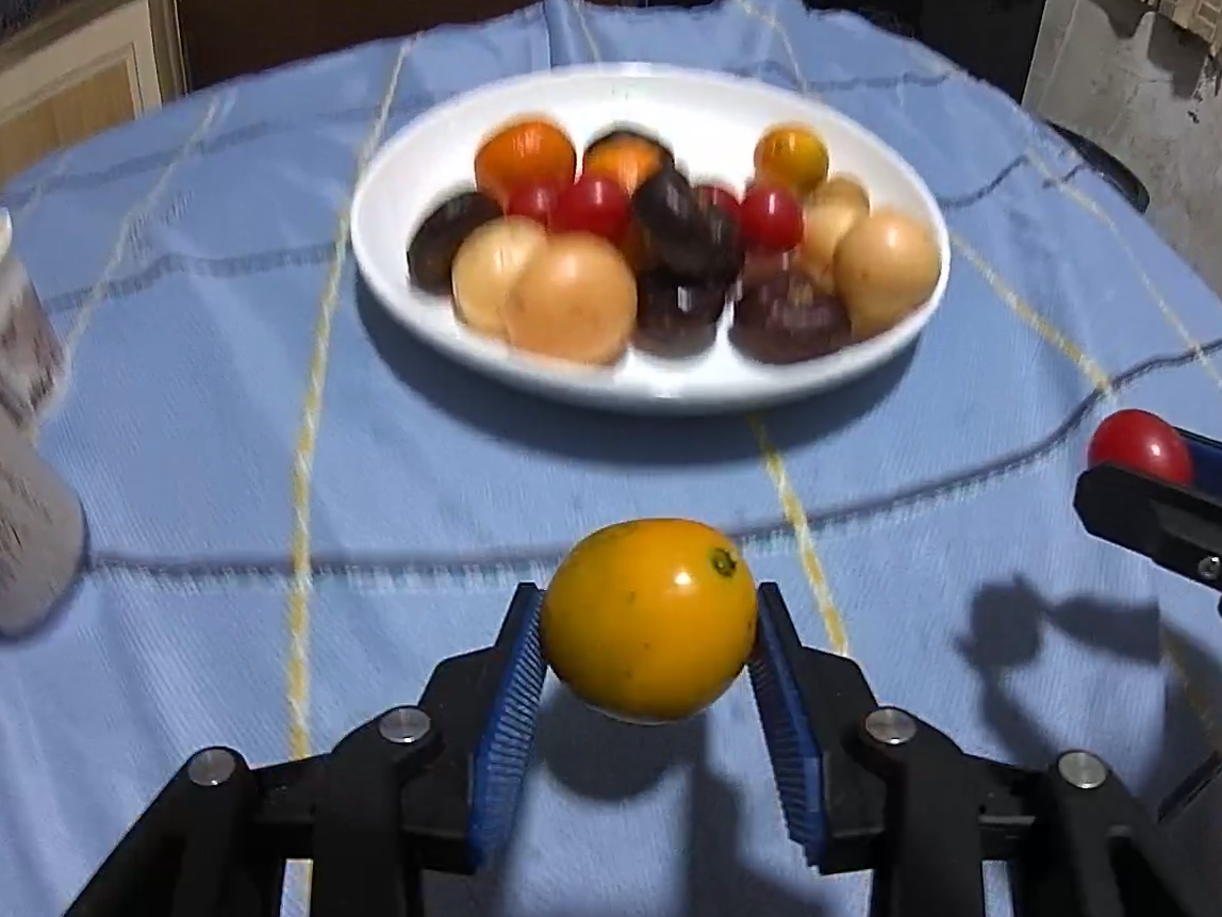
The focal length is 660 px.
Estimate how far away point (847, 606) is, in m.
0.189
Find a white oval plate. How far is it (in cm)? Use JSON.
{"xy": [710, 117], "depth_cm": 34.0}
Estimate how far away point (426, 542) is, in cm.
19.1
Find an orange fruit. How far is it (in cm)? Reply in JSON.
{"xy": [527, 150], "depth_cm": 25.9}
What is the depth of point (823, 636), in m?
0.183
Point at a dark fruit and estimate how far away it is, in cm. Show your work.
Location: (781, 318)
Edge pixels: (732, 328), (842, 305)
Apparent size = √((842 − 732)² + (328 − 305)²) = 112 px
True size ≈ 4.1 cm
Depth = focal length × true size / apparent size = 660 × 4.1 / 112 = 24.2 cm
